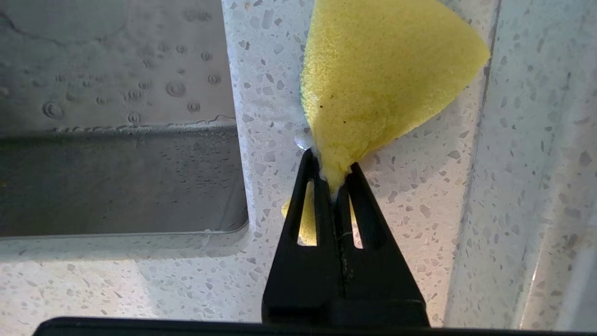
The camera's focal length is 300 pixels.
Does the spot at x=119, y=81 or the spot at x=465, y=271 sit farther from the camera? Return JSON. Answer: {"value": "spot at x=119, y=81"}
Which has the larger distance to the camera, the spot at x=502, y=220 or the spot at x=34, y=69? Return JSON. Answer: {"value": "spot at x=34, y=69"}
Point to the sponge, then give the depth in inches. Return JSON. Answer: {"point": [382, 79], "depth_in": 4.4}
